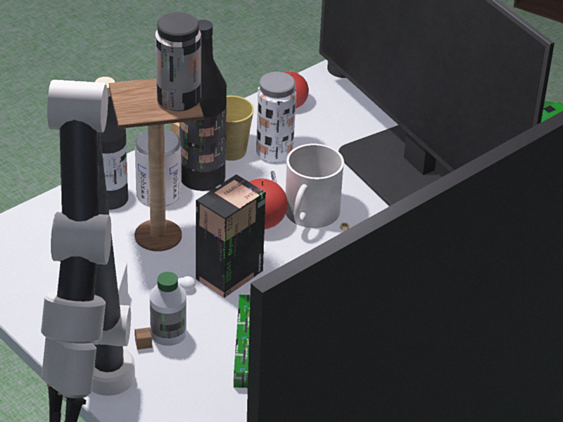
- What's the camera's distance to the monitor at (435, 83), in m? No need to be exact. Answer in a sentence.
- The monitor at (435, 83) sits about 2.5 meters away.
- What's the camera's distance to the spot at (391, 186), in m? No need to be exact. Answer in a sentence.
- The spot at (391, 186) sits about 2.7 meters away.
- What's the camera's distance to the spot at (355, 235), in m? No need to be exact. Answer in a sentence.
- The spot at (355, 235) sits about 1.8 meters away.
